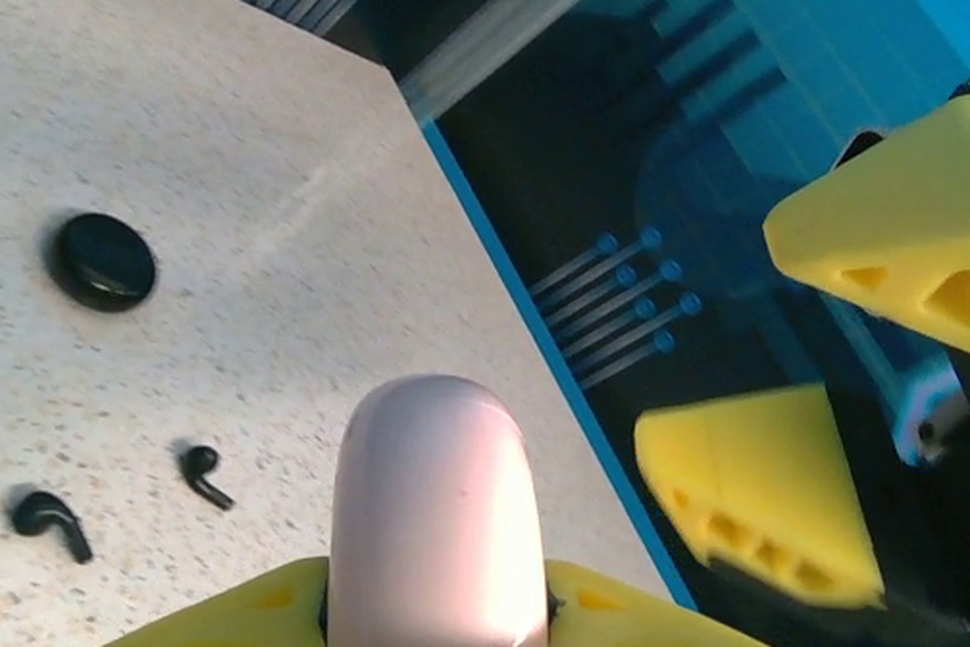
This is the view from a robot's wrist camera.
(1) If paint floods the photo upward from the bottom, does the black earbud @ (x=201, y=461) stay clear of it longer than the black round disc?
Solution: no
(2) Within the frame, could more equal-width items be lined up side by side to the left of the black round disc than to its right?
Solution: no
